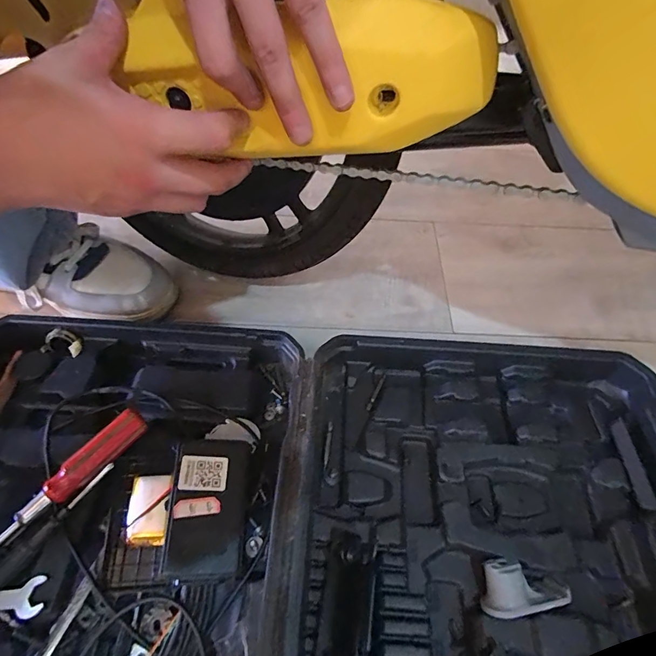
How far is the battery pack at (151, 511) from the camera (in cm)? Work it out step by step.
Edge pixels: (153, 475), (144, 547)
Actual size ≈ 5.7 cm
Apparent size = √((153 - 144)² + (547 - 475)²) = 73 px
Focal length ≈ 400 px
Distance = focal length × actual size / apparent size = 400 × 5.7 / 73 = 31.2 cm
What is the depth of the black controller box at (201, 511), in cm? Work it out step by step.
Edge pixels: (219, 439), (198, 582)
Actual size ≈ 11.3 cm
Apparent size = √((219 - 198)² + (582 - 439)²) = 145 px
Distance = focal length × actual size / apparent size = 400 × 11.3 / 145 = 31.2 cm
